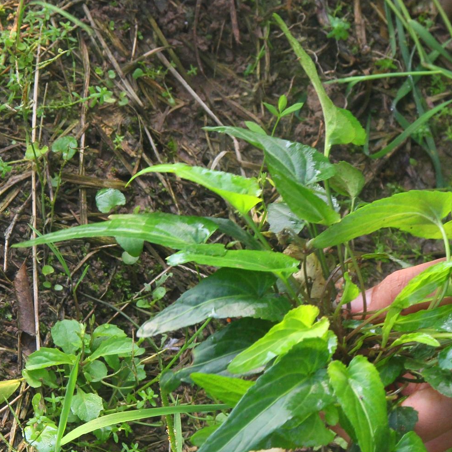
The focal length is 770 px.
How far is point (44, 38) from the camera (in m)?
0.371
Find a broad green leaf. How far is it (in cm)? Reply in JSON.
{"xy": [139, 230], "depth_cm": 27.5}
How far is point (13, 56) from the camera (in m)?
0.364
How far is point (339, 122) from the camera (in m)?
0.318
